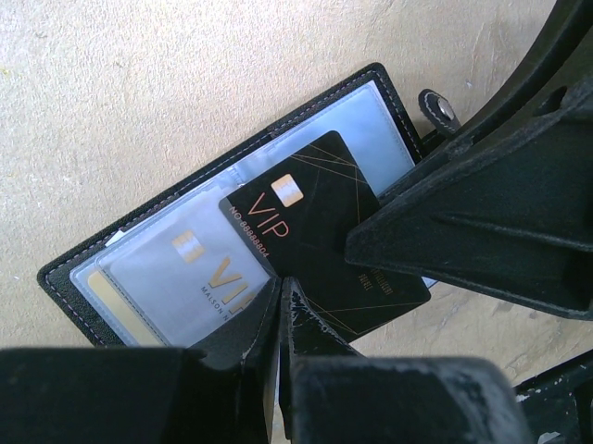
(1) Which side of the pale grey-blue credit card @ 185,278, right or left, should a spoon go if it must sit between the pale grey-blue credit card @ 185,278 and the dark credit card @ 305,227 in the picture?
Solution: right
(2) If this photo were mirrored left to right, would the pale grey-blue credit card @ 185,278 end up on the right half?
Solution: yes
